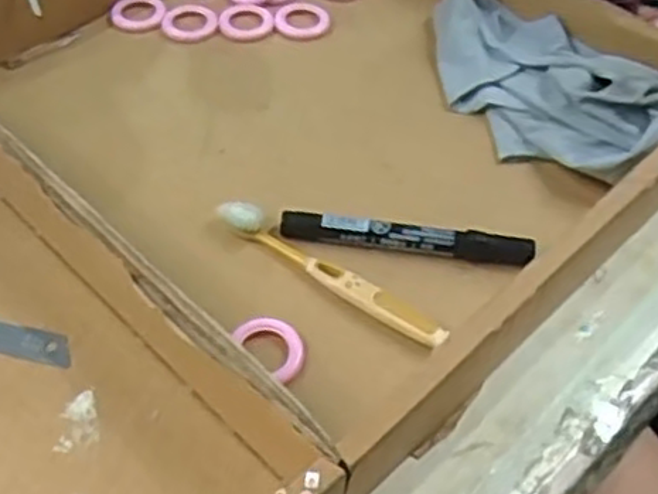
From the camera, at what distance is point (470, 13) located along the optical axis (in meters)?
0.565

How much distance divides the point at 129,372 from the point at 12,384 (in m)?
0.055

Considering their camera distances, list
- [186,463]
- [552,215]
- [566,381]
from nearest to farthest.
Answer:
[186,463] → [566,381] → [552,215]

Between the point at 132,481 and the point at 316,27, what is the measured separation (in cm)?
33.3

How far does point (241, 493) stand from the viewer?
0.374 meters

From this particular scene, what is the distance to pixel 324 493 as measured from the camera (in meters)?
0.326

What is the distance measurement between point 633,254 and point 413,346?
0.480ft

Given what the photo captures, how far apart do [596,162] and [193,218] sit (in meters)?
0.227

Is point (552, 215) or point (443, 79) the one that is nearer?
point (552, 215)

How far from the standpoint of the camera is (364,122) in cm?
52.2

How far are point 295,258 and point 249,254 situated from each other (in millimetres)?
25

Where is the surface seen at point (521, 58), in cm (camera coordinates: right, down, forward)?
(12.4, -12.1, 55.5)

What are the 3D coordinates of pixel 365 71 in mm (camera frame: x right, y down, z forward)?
(24, -113, 553)

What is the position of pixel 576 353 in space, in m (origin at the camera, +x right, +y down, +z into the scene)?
(0.124, 0.053, 0.440)

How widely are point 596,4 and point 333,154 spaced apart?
0.649ft

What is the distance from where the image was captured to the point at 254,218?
1.503ft

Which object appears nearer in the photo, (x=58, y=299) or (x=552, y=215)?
(x=58, y=299)

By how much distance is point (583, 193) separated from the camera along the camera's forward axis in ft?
1.641

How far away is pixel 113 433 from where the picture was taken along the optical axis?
39.1 cm

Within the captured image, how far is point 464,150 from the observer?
0.518m

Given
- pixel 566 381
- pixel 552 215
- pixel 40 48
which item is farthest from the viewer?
pixel 40 48

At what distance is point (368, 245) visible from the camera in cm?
46.0
